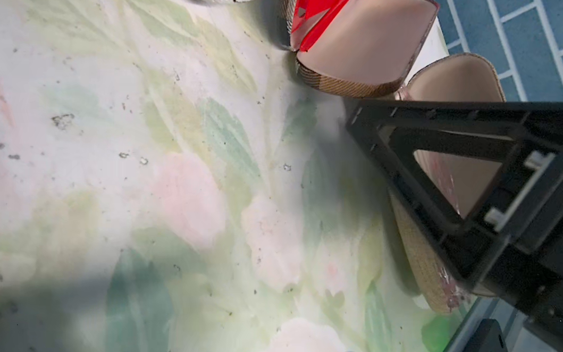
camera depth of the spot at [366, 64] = 19.8 centimeters
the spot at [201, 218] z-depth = 15.0 centimeters
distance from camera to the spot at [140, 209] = 13.0 centimeters
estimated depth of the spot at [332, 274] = 20.7 centimeters
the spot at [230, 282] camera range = 15.6 centimeters
